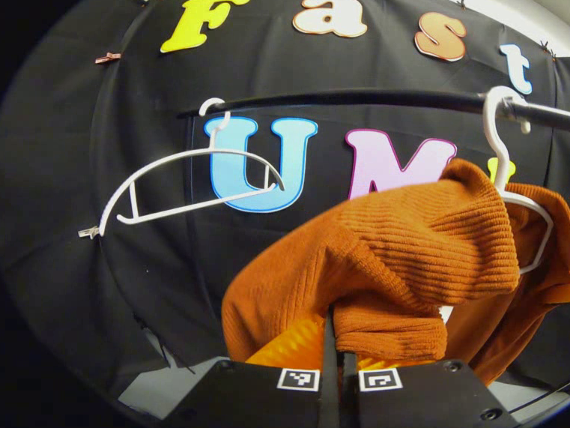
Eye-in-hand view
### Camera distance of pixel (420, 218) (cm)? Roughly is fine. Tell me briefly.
The camera sees pixel (420, 218) at a depth of 11 centimetres.

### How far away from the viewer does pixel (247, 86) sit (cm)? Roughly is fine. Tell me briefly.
In camera coordinates, pixel (247, 86) has a depth of 61 centimetres.

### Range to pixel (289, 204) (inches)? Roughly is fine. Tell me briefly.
Pixel (289, 204) lies at roughly 27 inches from the camera.

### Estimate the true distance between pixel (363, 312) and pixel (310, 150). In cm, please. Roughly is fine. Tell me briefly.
The distance of pixel (363, 312) from pixel (310, 150) is about 58 centimetres.

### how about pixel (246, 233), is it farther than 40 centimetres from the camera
Yes.

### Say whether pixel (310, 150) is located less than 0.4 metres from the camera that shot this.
No.

